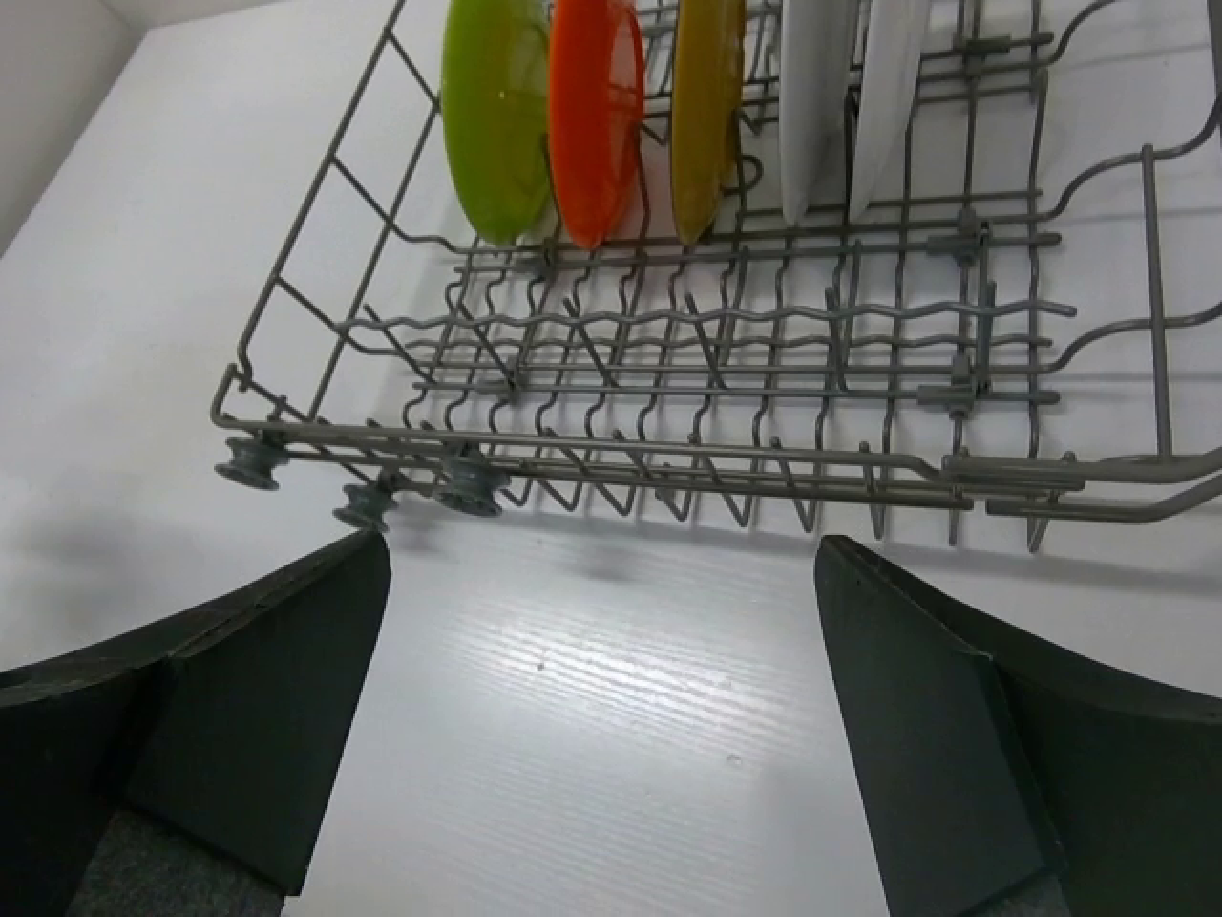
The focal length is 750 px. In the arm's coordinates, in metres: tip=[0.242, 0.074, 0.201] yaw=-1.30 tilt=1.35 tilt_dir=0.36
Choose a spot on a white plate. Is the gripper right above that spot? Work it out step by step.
White plate: pixel (892, 81)
Going straight down, the gripper lands at: (782, 692)
Error right in the picture ≈ 0.083 m
Error up in the picture ≈ 0.228 m
Picture right, in the arm's axes = (cos(yaw), sin(yaw)) = (cos(-1.30), sin(-1.30)) = (0.267, -0.964)
Picture up, in the arm's axes = (-sin(yaw), cos(yaw)) = (0.964, 0.267)
Move = error right × picture right + error up × picture up = 0.083 × (0.267, -0.964) + 0.228 × (0.964, 0.267) = (0.242, -0.019) m
Goal = tip + move = (0.242, 0.074) + (0.242, -0.019) = (0.484, 0.055) m
Distance to move = √(0.242² + (-0.019)²) = 0.243 m
Lined up (within 0.02 m)? 0.243 ≥ 0.02, so no
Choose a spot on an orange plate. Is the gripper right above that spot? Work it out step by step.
Orange plate: pixel (596, 77)
Going straight down, the gripper lands at: (782, 692)
Error right in the picture ≈ -0.044 m
Error up in the picture ≈ 0.264 m
Picture right, in the arm's axes = (cos(yaw), sin(yaw)) = (cos(-1.30), sin(-1.30)) = (0.267, -0.964)
Picture up, in the arm's axes = (-sin(yaw), cos(yaw)) = (0.964, 0.267)
Move = error right × picture right + error up × picture up = -0.044 × (0.267, -0.964) + 0.264 × (0.964, 0.267) = (0.243, 0.113) m
Goal = tip + move = (0.242, 0.074) + (0.243, 0.113) = (0.485, 0.187) m
Distance to move = √(0.243² + 0.113²) = 0.268 m
Lined up (within 0.02 m)? 0.268 ≥ 0.02, so no
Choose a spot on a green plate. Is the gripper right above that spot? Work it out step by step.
Green plate: pixel (493, 56)
Going straight down, the gripper lands at: (782, 692)
Error right in the picture ≈ -0.097 m
Error up in the picture ≈ 0.296 m
Picture right, in the arm's axes = (cos(yaw), sin(yaw)) = (cos(-1.30), sin(-1.30)) = (0.267, -0.964)
Picture up, in the arm's axes = (-sin(yaw), cos(yaw)) = (0.964, 0.267)
Move = error right × picture right + error up × picture up = -0.097 × (0.267, -0.964) + 0.296 × (0.964, 0.267) = (0.259, 0.173) m
Goal = tip + move = (0.242, 0.074) + (0.259, 0.173) = (0.501, 0.247) m
Distance to move = √(0.259² + 0.173²) = 0.311 m
Lined up (within 0.02 m)? 0.311 ≥ 0.02, so no
